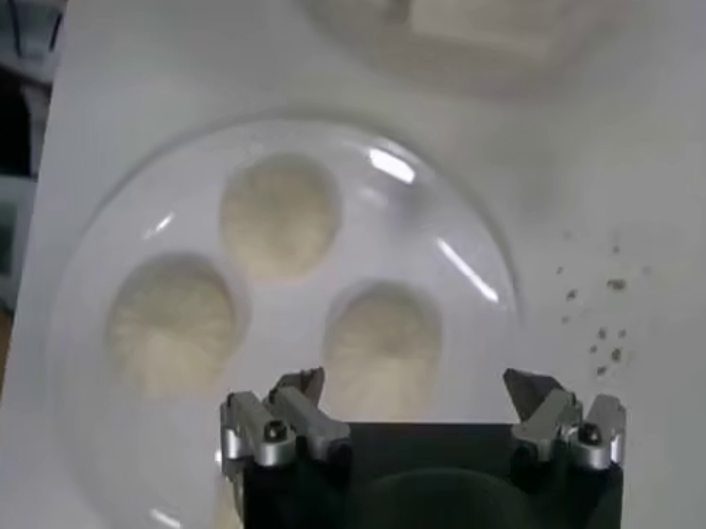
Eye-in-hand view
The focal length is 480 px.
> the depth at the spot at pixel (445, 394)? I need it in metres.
0.334m
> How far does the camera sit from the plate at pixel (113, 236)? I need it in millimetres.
324mm
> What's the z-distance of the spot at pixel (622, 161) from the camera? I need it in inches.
14.1in
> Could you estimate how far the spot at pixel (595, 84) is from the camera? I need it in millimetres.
364mm
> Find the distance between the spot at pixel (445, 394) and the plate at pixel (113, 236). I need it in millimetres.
249mm
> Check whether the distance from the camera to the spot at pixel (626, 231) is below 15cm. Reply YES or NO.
NO
